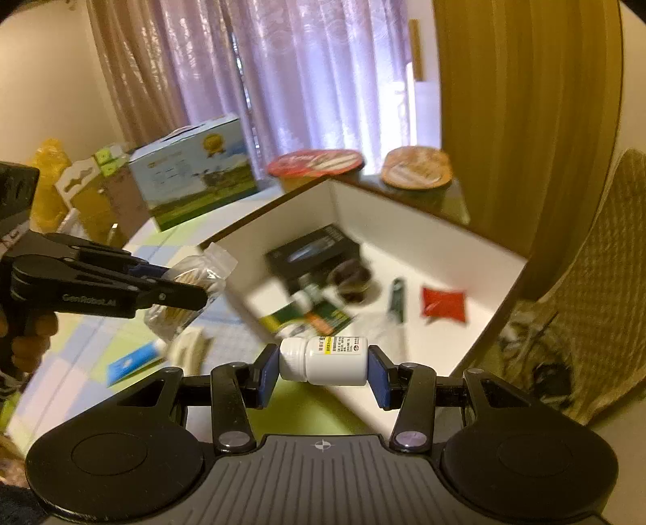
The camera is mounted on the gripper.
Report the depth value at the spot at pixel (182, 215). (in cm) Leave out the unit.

68.3

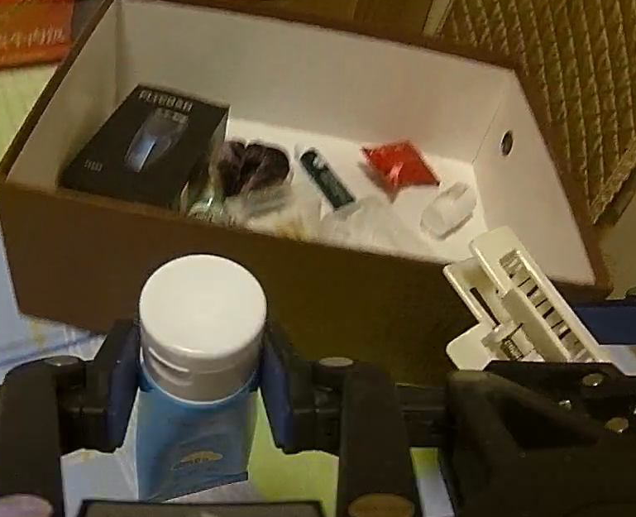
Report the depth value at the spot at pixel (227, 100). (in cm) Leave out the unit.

52.0

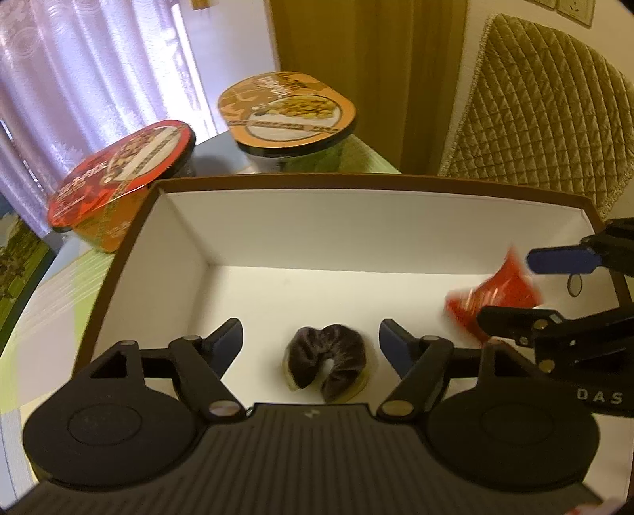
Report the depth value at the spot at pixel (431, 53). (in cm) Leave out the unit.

52.0

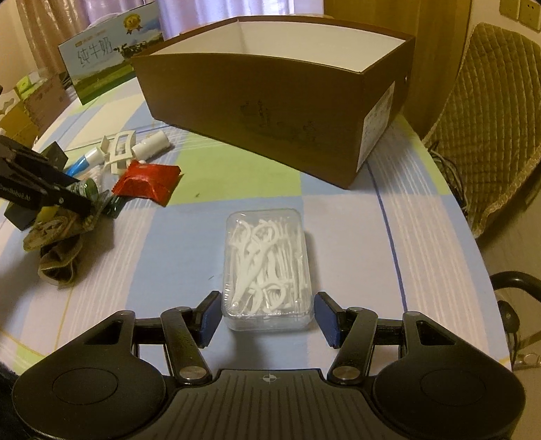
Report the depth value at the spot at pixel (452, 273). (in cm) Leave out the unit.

17.9

